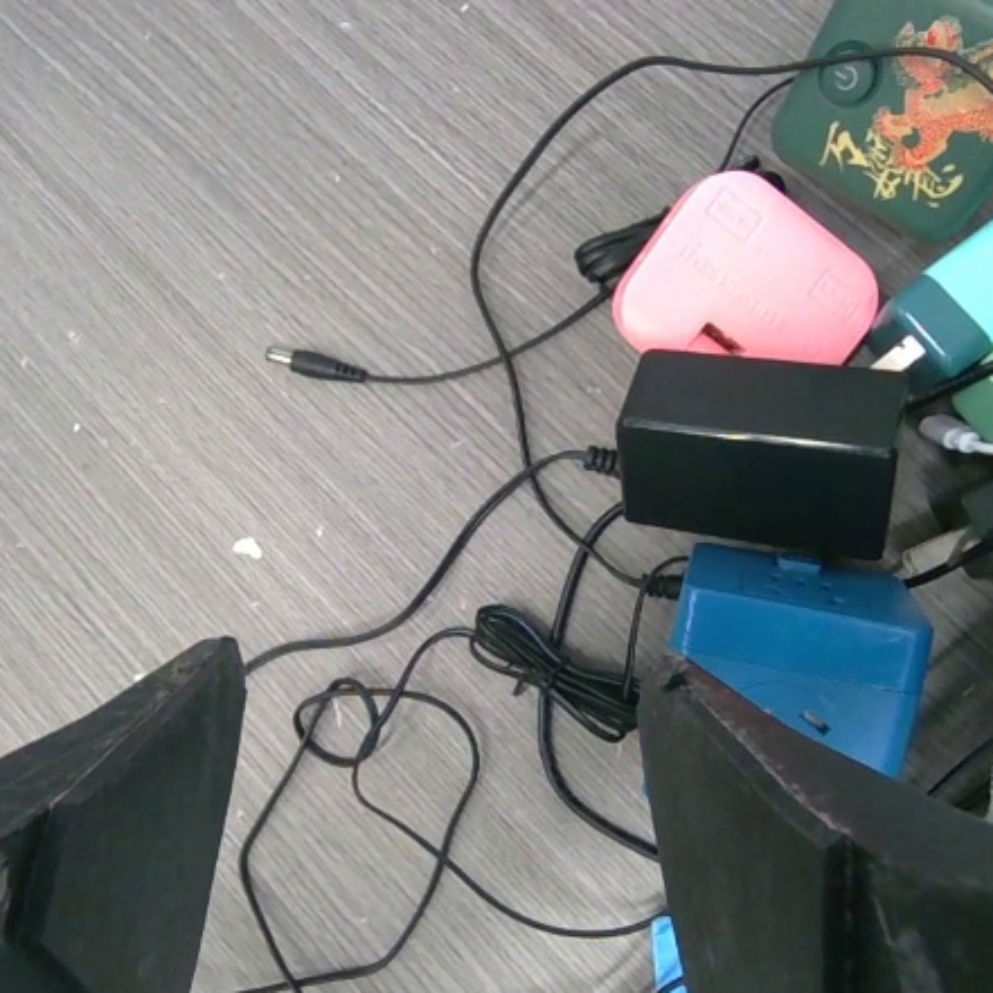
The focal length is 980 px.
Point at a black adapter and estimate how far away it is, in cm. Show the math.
Position in the image: (757, 440)
Endpoints: (619, 432), (895, 468)
Size in pixels = √((895 − 619)² + (468 − 432)²) = 278 px
Real size ≈ 6.8 cm
Depth = focal length × real size ÷ size in pixels = 980 × 6.8 ÷ 278 = 24.0 cm
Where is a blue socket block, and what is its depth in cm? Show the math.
Position in the image: (809, 631)
Endpoints: (676, 621), (921, 682)
Size in pixels = √((921 − 676)² + (682 − 621)²) = 252 px
Real size ≈ 5.8 cm
Depth = focal length × real size ÷ size in pixels = 980 × 5.8 ÷ 252 = 22.6 cm
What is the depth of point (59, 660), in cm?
35.9
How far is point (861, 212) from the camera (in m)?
0.294
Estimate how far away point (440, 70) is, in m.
0.327
